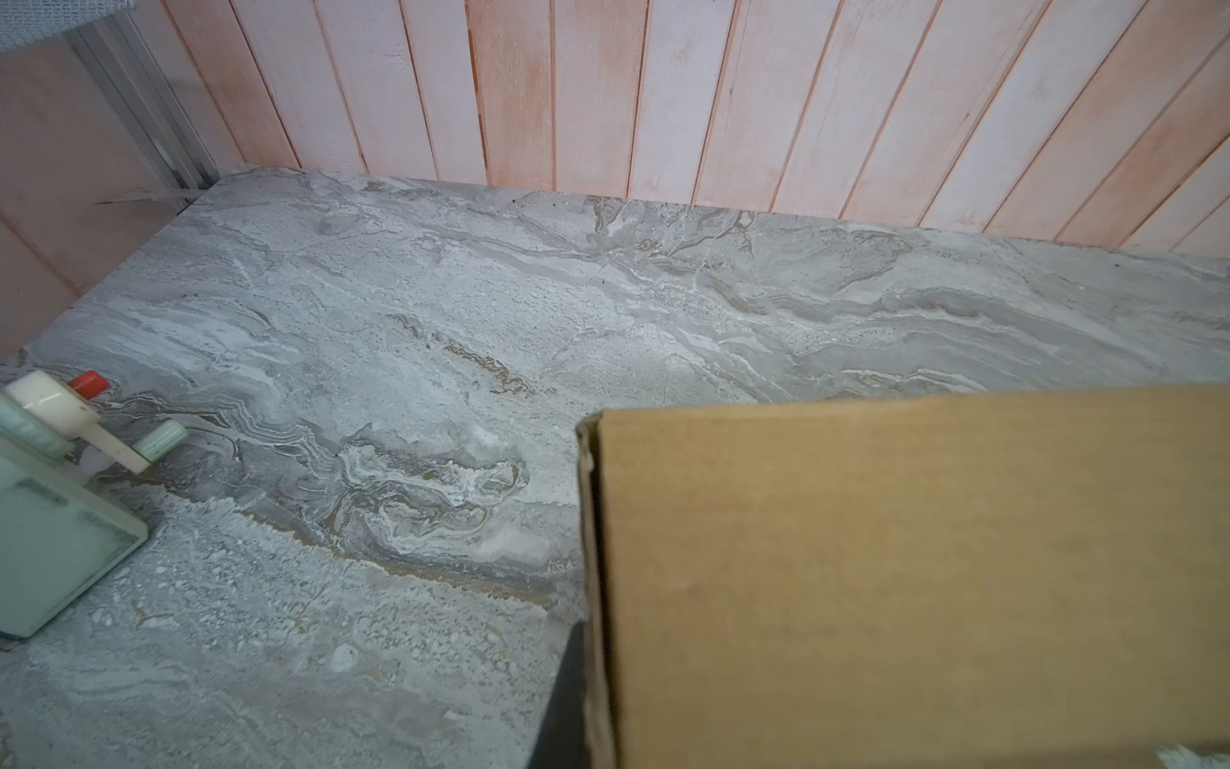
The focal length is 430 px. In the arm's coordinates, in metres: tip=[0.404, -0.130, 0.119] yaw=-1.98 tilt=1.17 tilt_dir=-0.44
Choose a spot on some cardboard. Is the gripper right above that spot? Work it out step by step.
Cardboard: at (924, 580)
Where the gripper would land: (598, 646)
Error right in the image ~ 0.042 m
Error up in the image ~ -0.003 m
Image right, in the arm's axes = (cos(yaw), sin(yaw)) = (cos(-1.98), sin(-1.98)) = (-0.398, -0.917)
Image up, in the arm's axes = (-sin(yaw), cos(yaw)) = (0.917, -0.398)
Move = error right * image right + error up * image up = 0.042 * (-0.398, -0.917) + (-0.003) * (0.917, -0.398) = (-0.019, -0.037) m
Goal = tip + move = (0.404, -0.130) + (-0.019, -0.037) = (0.385, -0.167) m
Distance to move = sqrt((-0.019)**2 + (-0.037)**2) = 0.042 m
Lined up (within 0.02 m)? 0.042 >= 0.02, so no
